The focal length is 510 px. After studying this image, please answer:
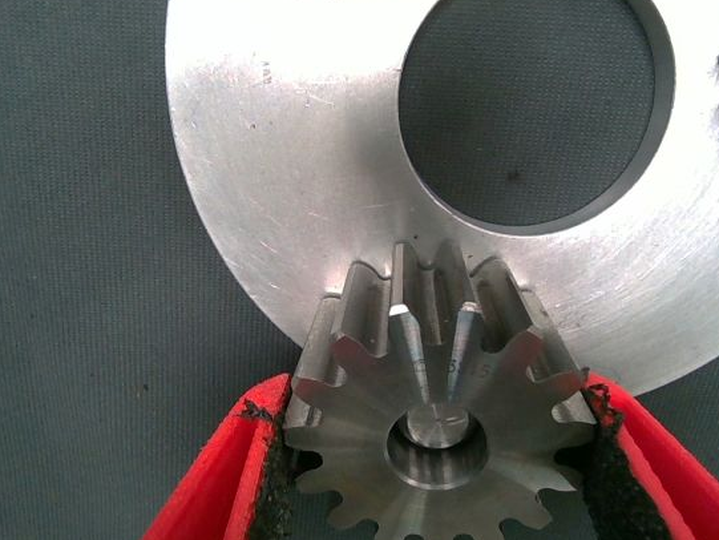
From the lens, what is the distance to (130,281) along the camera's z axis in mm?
116

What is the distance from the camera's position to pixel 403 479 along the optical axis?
0.083m

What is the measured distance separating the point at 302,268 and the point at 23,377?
0.079m

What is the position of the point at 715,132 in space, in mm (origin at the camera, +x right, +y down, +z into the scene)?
(65, -25, 88)

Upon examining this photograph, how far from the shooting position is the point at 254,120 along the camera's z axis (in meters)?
0.094

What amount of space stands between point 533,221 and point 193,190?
0.225 ft

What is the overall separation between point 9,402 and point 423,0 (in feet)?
0.440

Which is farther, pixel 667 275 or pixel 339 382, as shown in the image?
pixel 667 275

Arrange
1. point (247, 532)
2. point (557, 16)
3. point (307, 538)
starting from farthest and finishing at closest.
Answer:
point (307, 538)
point (557, 16)
point (247, 532)

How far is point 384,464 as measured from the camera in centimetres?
8.2

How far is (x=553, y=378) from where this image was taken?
0.075 metres

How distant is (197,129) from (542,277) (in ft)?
0.239

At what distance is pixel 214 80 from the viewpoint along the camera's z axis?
92 mm

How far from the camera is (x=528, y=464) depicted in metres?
0.081

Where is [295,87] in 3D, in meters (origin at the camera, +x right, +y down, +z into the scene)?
(-0.011, -0.033, 0.091)

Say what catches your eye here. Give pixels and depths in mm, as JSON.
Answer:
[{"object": "smaller gear", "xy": [436, 403], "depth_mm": 78}, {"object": "round silver plate", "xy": [283, 166], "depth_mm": 97}]

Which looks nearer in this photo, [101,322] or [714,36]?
[714,36]

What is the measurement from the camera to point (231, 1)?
86mm
